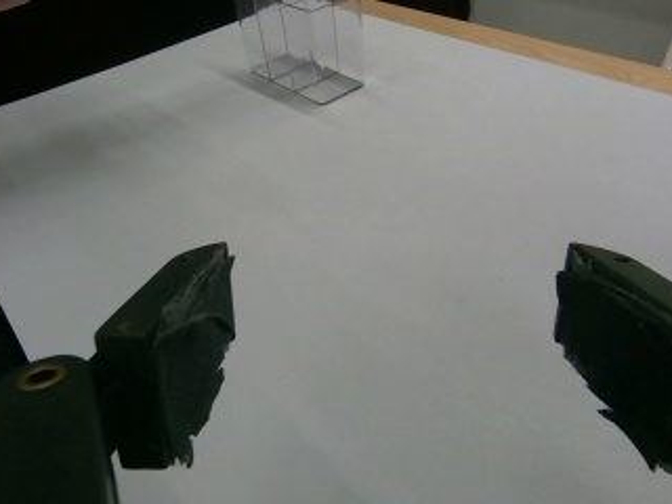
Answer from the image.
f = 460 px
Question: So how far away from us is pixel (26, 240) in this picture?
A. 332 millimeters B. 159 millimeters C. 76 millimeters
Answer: A. 332 millimeters

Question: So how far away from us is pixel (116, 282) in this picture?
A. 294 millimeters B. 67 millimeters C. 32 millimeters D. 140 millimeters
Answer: A. 294 millimeters

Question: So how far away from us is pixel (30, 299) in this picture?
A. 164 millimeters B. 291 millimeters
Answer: B. 291 millimeters

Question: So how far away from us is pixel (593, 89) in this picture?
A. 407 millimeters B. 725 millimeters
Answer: A. 407 millimeters

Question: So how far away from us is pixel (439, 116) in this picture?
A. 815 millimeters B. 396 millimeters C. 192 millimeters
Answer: B. 396 millimeters

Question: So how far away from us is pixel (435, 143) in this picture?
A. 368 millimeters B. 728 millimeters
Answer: A. 368 millimeters

